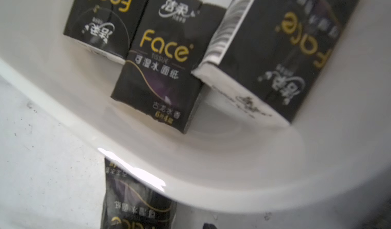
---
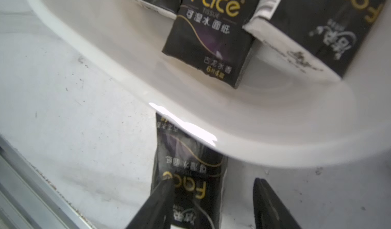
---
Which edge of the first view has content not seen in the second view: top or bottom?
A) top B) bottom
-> A
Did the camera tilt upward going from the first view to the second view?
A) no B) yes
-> A
